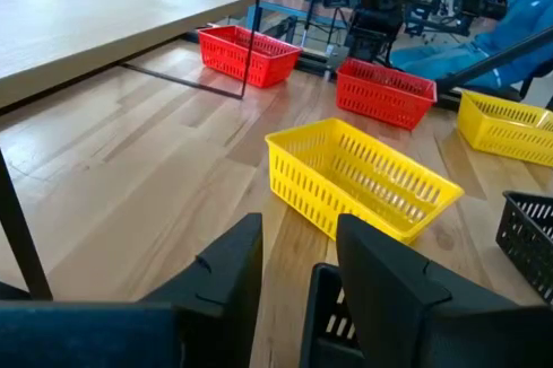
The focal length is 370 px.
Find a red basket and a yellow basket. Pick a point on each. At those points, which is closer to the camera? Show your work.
Red basket: at (381, 93), depth: about 54.6 cm
Yellow basket: at (339, 174), depth: about 40.5 cm
Depths: 40.5 < 54.6
Answer: yellow basket
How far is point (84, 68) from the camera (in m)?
0.193
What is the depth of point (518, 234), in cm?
32.9
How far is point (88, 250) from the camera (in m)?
0.264
